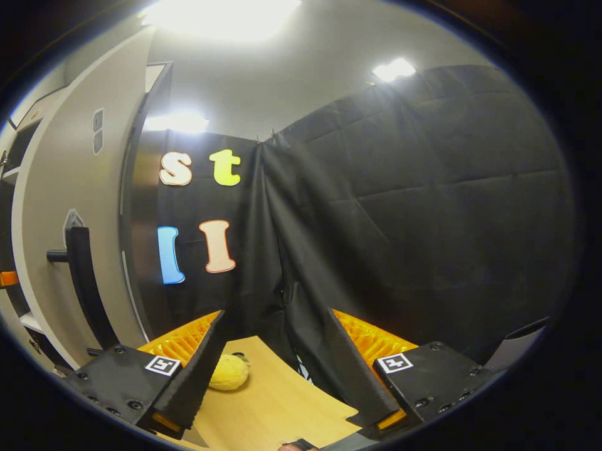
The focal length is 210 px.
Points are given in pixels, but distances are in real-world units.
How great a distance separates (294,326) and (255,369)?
40.1 cm

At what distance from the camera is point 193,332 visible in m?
0.095

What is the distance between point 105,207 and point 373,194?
75.7 centimetres

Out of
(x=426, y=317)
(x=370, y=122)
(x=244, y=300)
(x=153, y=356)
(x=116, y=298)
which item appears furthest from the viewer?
(x=244, y=300)

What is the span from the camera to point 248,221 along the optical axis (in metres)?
1.099

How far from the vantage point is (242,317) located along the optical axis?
97.0cm

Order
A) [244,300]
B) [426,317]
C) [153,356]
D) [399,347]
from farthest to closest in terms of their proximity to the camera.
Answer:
[244,300] > [426,317] > [399,347] > [153,356]

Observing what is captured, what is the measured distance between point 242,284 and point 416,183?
98.5 cm

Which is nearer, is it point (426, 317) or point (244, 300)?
point (426, 317)

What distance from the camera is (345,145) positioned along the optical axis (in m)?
0.772

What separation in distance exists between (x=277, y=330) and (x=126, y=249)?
100.5 cm

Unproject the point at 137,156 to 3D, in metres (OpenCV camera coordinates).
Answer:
(-0.269, -0.136, 0.231)

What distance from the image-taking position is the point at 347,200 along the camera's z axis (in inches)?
30.25

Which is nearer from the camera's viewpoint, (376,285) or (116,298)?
(116,298)

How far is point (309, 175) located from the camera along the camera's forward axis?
90.7cm

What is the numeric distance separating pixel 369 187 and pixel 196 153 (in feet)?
2.987

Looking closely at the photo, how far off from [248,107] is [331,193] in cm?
97.7

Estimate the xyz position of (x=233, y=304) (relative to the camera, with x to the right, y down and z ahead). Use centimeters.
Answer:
(-35.0, 48.0, 94.8)

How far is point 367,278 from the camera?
0.701m

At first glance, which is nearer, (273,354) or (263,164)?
(273,354)

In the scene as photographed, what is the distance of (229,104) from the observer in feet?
3.652

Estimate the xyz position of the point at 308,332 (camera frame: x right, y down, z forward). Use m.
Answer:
(0.057, 0.608, 0.874)

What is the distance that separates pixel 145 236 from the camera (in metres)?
0.327
